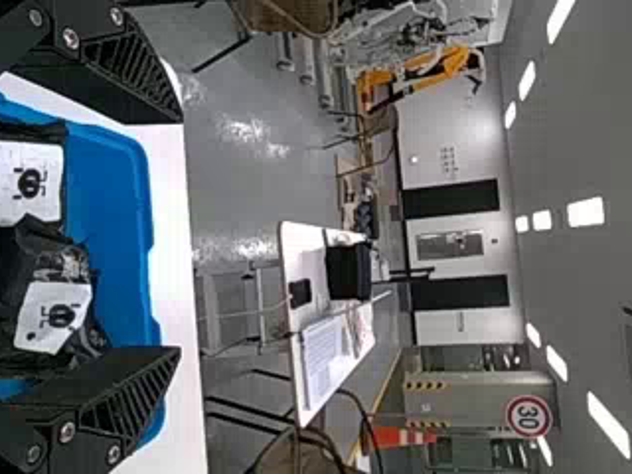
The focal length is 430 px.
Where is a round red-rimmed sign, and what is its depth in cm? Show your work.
Location: (526, 409)
Edge pixels: (506, 416), (552, 416)
Apparent span = 552 - 506 = 46 px
True span: about 46.0 cm
Depth = focal length * true span / apparent span = 430 * 46.0 / 46 = 430.0 cm
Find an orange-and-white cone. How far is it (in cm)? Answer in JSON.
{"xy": [394, 439], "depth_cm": 448.5}
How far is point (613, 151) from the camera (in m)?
3.797
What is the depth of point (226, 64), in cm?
255.7
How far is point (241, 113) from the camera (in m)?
2.702
